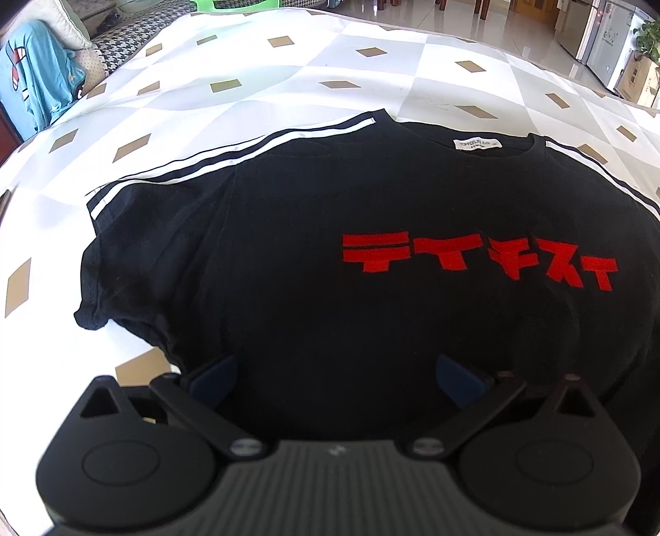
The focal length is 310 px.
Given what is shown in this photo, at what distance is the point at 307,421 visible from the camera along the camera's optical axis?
0.131 meters

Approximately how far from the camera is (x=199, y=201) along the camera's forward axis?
0.189 metres

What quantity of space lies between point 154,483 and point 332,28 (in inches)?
27.95

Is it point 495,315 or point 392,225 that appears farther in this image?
point 392,225

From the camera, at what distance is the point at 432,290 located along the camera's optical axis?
0.160 m

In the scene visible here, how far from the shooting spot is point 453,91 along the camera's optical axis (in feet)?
0.909

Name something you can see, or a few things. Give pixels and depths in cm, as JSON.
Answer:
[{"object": "black T-shirt", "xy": [288, 255], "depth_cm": 17.2}]

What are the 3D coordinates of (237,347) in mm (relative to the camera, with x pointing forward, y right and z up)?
(148, -50, -32)

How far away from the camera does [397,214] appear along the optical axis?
0.182 metres

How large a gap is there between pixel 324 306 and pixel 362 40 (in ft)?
1.748

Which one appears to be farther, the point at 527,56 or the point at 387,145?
the point at 527,56

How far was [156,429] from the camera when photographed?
0.060m

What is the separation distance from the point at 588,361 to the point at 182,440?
0.655ft

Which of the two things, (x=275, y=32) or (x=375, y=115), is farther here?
(x=275, y=32)

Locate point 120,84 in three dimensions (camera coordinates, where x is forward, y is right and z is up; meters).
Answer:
(0.337, -0.365, 0.337)

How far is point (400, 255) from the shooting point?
17.1 centimetres

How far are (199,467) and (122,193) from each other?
21.1 cm

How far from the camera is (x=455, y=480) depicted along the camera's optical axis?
0.163 ft
